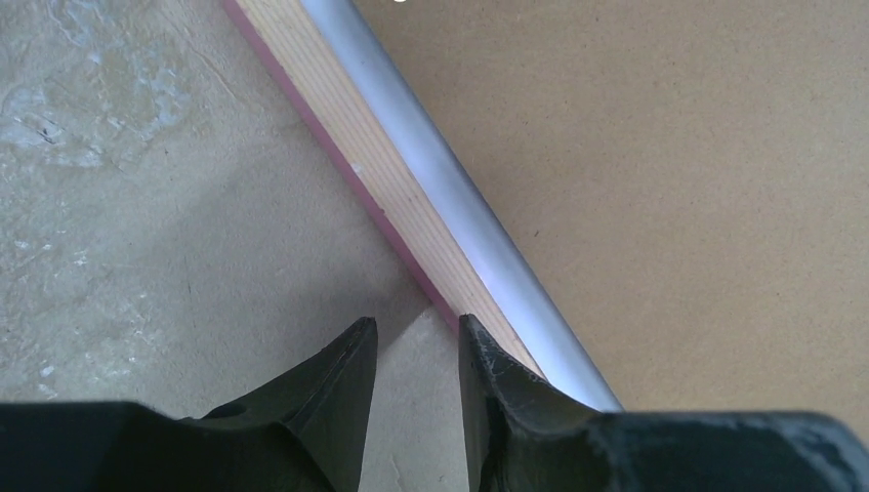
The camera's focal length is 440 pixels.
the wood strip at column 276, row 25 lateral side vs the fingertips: Left
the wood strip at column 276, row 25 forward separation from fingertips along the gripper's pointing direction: 0.049 m
